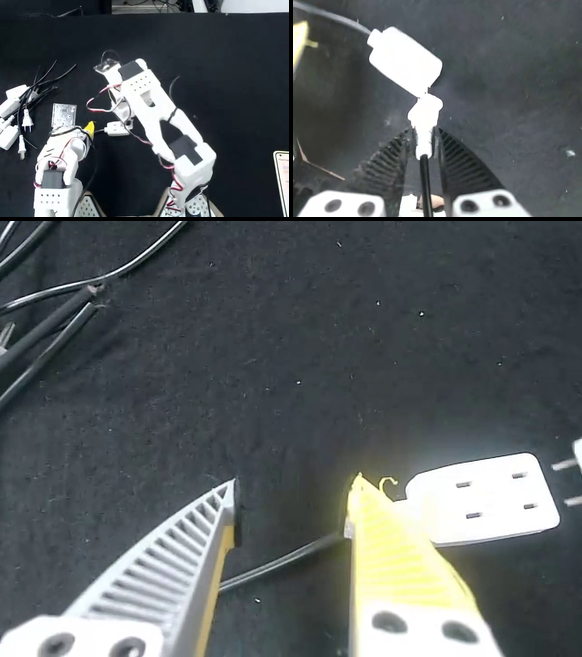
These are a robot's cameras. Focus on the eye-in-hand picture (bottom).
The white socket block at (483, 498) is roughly 3.1 centimeters across.
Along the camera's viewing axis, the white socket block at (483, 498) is 15.8 centimeters out.
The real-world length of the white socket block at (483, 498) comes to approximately 4.9 centimeters.
